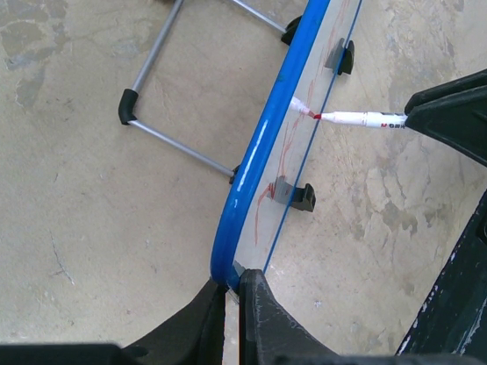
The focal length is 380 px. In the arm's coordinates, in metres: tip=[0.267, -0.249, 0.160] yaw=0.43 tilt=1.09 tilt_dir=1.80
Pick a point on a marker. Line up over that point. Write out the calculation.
Marker: pixel (386, 120)
Where the gripper would land: (175, 283)
Error right in the image ≈ 0.107 m
Error up in the image ≈ 0.101 m
Image right, in the arm's axes = (cos(yaw), sin(yaw)) = (cos(0.43), sin(0.43)) = (0.909, 0.417)
Image up, in the arm's axes = (-sin(yaw), cos(yaw)) = (-0.417, 0.909)
Move = error right × image right + error up × image up = 0.107 × (0.909, 0.417) + 0.101 × (-0.417, 0.909) = (0.055, 0.136) m
Goal = tip + move = (0.267, -0.249) + (0.055, 0.136) = (0.322, -0.113) m
Length of the move = √(0.055² + 0.136²) = 0.147 m
Lined up before the move (within 0.02 m)? 0.147 ≥ 0.02, so no
